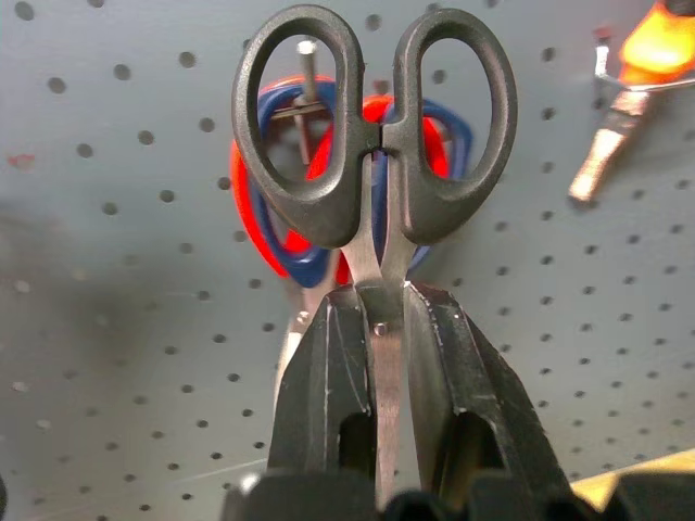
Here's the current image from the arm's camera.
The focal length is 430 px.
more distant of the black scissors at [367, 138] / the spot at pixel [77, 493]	The spot at pixel [77, 493]
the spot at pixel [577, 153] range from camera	195 mm
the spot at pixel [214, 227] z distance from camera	185 mm
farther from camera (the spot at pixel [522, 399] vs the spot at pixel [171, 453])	The spot at pixel [171, 453]
